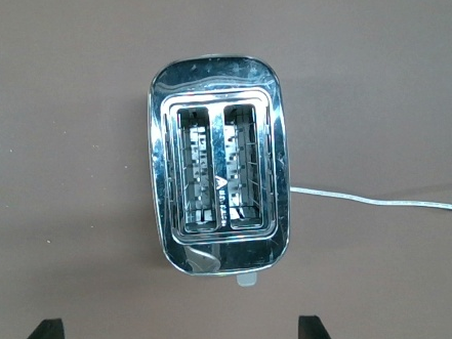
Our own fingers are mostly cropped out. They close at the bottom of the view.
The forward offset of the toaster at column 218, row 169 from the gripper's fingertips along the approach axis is 28.6 centimeters.
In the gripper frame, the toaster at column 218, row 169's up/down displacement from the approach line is 3.8 centimeters up.
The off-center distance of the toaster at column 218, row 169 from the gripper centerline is 2.5 centimeters right.
